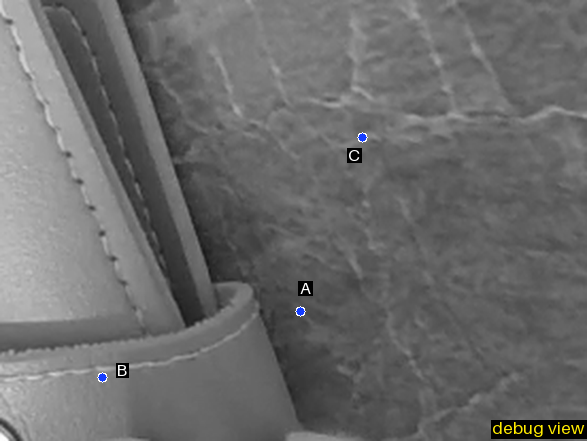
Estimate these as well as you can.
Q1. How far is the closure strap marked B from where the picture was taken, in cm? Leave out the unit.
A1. 8.7

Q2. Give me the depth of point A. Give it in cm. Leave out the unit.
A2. 9.9

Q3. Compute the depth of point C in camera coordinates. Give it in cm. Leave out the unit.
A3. 8.9

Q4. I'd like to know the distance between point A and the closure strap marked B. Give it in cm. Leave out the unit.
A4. 2.5

